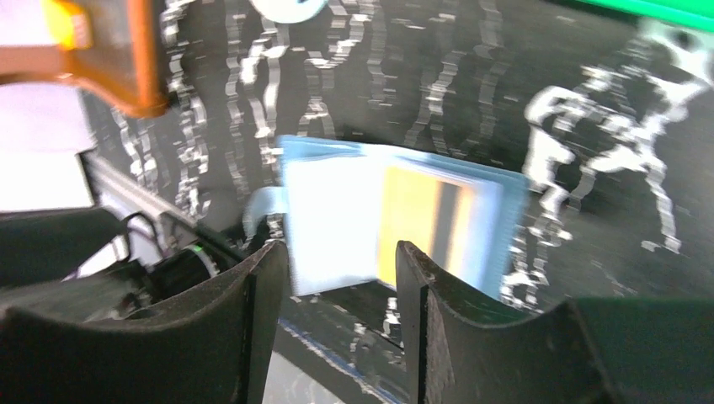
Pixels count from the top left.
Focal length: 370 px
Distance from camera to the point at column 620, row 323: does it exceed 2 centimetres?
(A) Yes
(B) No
A
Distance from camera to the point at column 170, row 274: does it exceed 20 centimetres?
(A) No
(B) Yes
B
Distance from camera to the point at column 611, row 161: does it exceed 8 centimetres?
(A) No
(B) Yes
B
